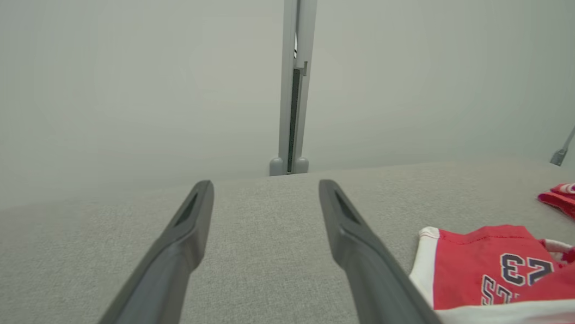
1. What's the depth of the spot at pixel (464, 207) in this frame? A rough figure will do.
About 38 centimetres
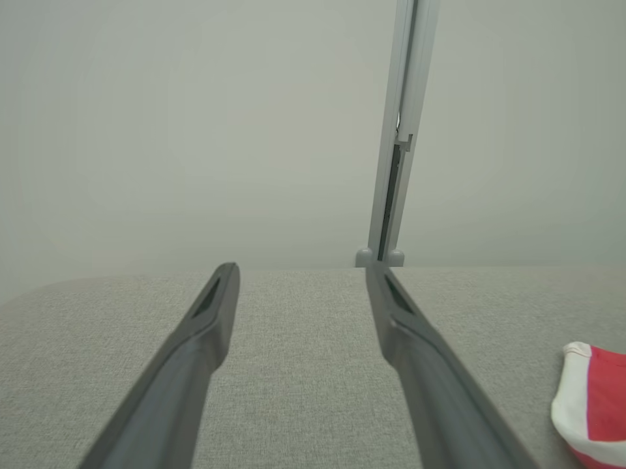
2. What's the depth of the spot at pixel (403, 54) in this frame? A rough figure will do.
About 62 centimetres
